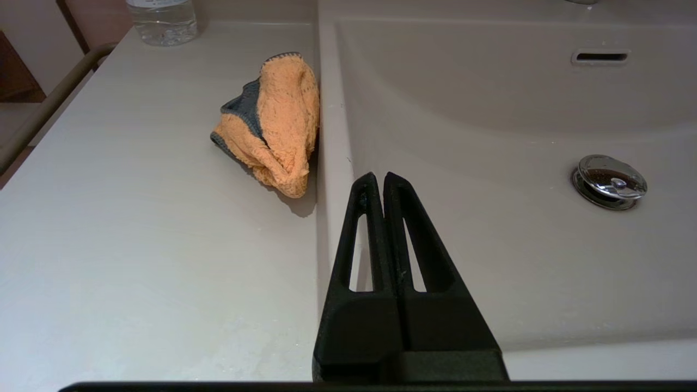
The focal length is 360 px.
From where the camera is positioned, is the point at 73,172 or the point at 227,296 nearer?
the point at 227,296

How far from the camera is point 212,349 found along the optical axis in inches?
7.28

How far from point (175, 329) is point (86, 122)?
229 mm

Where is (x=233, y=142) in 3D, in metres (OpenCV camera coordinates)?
(-0.081, -0.040, 0.247)

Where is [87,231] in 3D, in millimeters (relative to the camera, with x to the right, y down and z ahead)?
(-173, 20, 232)

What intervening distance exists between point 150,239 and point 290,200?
0.095 meters

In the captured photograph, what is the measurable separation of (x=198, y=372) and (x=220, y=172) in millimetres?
148

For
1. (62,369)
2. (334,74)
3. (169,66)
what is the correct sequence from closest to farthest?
(62,369) → (334,74) → (169,66)

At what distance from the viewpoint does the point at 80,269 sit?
21.3 cm

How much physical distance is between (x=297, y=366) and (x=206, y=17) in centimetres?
45.4

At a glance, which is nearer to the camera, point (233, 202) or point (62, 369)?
point (62, 369)

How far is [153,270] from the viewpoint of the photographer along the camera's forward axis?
215 mm

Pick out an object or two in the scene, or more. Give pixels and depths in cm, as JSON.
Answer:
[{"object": "orange-yellow towel", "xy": [271, 122], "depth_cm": 22.1}]

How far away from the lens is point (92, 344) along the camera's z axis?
184mm

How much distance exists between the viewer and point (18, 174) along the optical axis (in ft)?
0.865

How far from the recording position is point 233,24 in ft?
1.476

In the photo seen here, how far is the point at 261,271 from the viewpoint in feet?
0.715

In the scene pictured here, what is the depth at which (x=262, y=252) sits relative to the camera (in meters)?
0.227
